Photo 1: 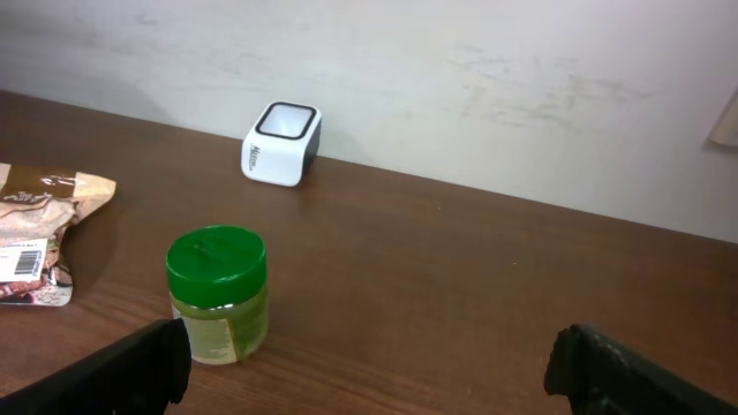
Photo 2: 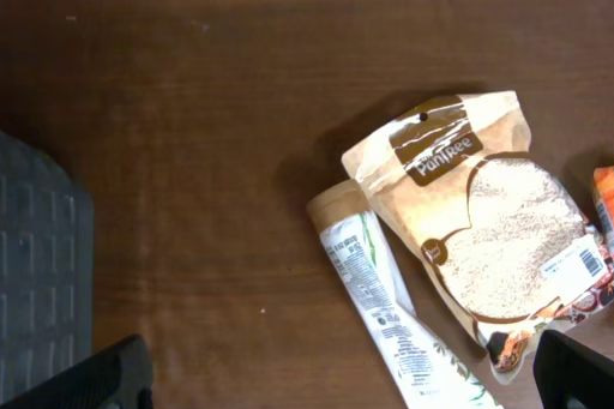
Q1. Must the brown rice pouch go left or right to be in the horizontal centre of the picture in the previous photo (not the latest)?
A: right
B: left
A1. A

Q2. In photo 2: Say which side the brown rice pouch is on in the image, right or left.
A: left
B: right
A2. B

